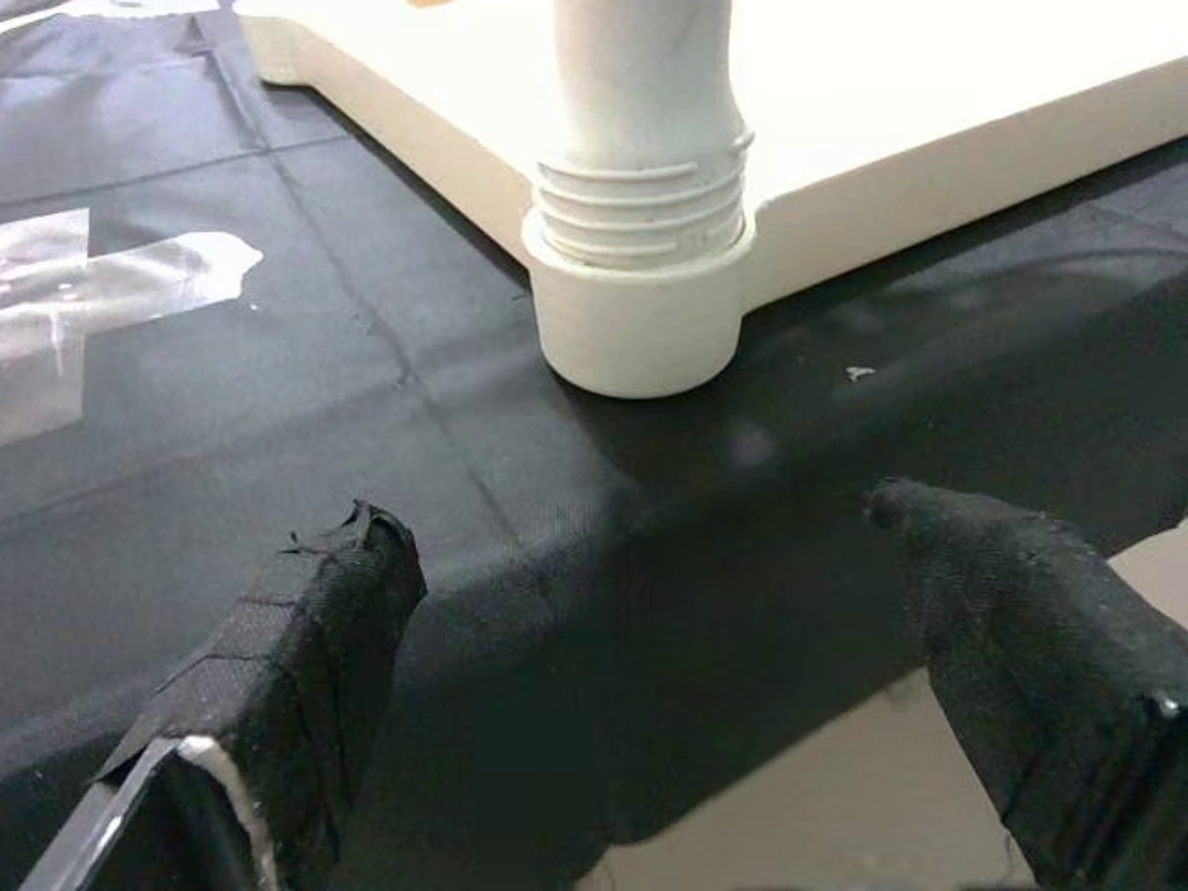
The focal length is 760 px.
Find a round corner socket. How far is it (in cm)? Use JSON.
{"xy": [624, 333], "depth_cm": 16.9}
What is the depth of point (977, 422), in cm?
19.1
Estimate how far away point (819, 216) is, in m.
0.197
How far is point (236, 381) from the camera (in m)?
0.205
